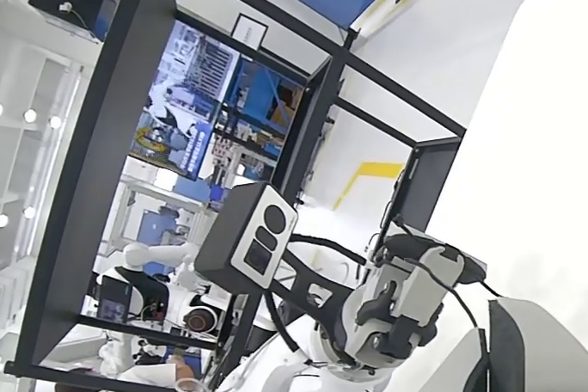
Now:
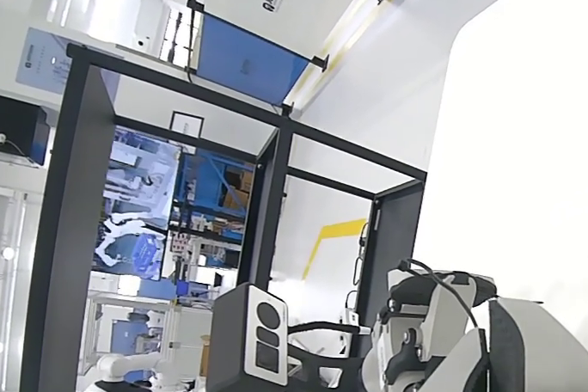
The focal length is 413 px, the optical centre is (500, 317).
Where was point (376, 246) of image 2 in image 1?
[407, 194]
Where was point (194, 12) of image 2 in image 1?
out of view
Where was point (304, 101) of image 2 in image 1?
[372, 29]
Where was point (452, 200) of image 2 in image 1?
[478, 168]
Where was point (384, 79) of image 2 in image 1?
[452, 25]
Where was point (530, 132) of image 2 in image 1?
[568, 118]
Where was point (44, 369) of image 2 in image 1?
[65, 242]
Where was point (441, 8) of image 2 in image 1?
out of view
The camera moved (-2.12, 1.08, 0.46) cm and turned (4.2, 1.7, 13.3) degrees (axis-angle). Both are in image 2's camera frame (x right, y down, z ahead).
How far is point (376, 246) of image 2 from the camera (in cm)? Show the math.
Same point in image 1: (407, 194)
Lens distortion: small
Without the rotation = (407, 194) rotated by (-4.2, -1.7, -13.3) degrees = (374, 251)
Parallax in y = 251 - 246 = 5 px, too small to triangulate
Depth ≈ 129.1 cm
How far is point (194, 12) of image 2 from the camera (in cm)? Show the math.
Same point in image 1: out of view, so can't triangulate
Depth ≈ 301.0 cm
